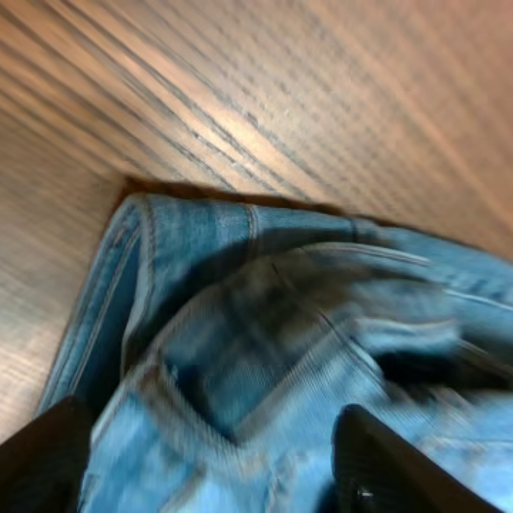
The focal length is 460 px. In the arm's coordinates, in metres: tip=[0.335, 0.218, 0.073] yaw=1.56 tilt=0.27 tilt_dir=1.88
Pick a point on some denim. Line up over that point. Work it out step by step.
Denim: pixel (265, 315)
Where the gripper would land: (162, 287)
Offset right in the picture ≈ 0.034 m
Offset up in the picture ≈ -0.011 m
Picture right, in the arm's axes = (cos(yaw), sin(yaw)) = (cos(1.56), sin(1.56)) = (0.011, 1.000)
Picture up, in the arm's axes = (-sin(yaw), cos(yaw)) = (-1.000, 0.011)
Move = offset right * picture right + offset up * picture up = 0.034 * (0.011, 1.000) + (-0.011) * (-1.000, 0.011) = (0.011, 0.034) m
New position = tip + move = (0.335, 0.218) + (0.011, 0.034) = (0.346, 0.252) m
Length of the move = sqrt(0.011^2 + 0.034^2) = 0.036 m
Already lined up (within 0.02 m)? 0.036 >= 0.02, so no
